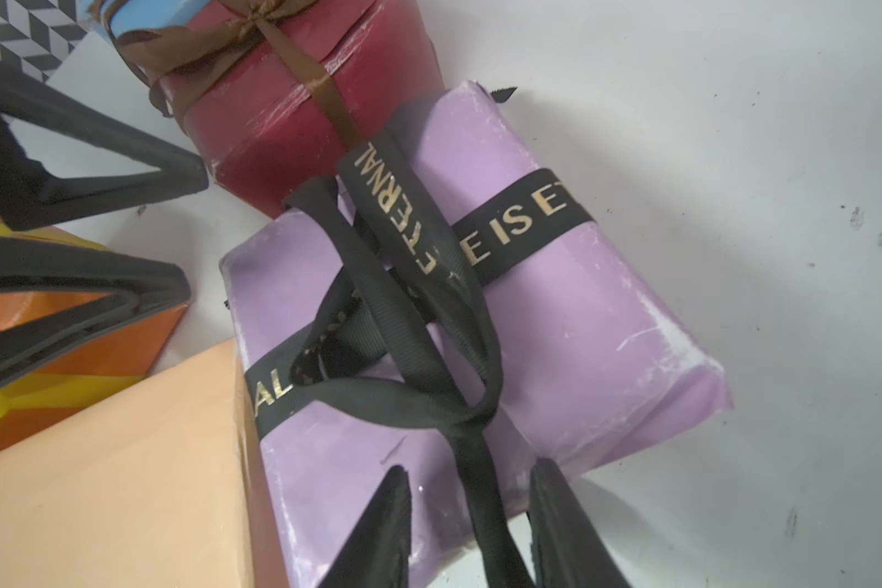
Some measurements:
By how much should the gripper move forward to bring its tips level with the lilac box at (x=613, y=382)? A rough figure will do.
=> 2 centimetres.
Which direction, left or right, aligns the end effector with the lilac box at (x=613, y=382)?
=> Right.
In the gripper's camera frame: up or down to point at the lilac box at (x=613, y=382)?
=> Up.
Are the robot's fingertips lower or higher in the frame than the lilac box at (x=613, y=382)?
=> Lower.
